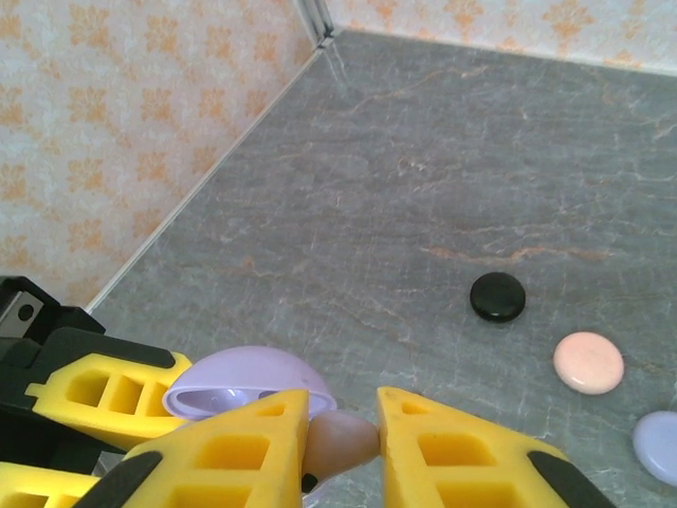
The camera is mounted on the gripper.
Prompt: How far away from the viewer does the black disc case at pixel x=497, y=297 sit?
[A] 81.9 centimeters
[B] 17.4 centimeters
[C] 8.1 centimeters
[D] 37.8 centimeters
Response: [D] 37.8 centimeters

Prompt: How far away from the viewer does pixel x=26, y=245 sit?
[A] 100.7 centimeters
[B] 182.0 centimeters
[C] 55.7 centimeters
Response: [C] 55.7 centimeters

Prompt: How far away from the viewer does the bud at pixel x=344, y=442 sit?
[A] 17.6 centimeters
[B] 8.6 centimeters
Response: [B] 8.6 centimeters

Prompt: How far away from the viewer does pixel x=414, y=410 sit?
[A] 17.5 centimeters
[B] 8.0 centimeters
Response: [B] 8.0 centimeters

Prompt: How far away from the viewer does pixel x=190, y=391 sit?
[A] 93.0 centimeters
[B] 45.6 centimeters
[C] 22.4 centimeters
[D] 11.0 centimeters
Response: [D] 11.0 centimeters

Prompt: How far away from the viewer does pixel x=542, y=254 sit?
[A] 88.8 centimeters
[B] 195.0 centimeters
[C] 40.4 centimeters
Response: [C] 40.4 centimeters

